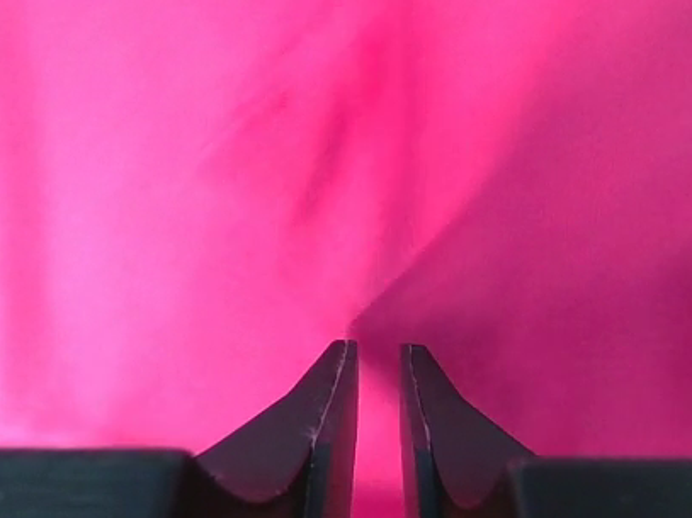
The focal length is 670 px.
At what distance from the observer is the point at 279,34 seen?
143 mm

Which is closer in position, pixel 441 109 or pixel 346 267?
pixel 441 109

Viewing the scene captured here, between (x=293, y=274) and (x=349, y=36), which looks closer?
(x=349, y=36)

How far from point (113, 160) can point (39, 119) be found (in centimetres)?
2.3

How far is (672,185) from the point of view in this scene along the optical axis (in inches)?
4.72

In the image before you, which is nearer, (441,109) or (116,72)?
(441,109)

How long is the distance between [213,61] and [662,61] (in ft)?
0.306

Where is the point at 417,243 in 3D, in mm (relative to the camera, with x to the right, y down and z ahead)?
(16, -3, 144)

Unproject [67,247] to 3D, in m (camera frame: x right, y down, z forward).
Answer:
(-0.078, -0.003, 0.192)

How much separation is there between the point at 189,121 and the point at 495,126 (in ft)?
0.238

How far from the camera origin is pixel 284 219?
0.159 m

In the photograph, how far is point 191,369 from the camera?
0.191m

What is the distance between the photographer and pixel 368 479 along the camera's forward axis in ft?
0.537

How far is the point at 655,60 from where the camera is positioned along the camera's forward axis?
11.5 cm

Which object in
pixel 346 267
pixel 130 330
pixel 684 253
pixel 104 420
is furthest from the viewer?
pixel 104 420

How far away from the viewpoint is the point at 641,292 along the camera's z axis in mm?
128

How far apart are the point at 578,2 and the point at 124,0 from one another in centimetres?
9.9

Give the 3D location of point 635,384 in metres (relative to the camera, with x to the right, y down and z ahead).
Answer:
(0.060, 0.026, 0.135)

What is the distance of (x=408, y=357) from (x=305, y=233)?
4.3 centimetres

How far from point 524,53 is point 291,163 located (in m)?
0.057

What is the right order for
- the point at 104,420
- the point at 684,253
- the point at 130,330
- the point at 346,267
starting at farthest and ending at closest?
the point at 104,420
the point at 130,330
the point at 346,267
the point at 684,253

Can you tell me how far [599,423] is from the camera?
0.141 m

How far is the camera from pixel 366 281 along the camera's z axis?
153 millimetres
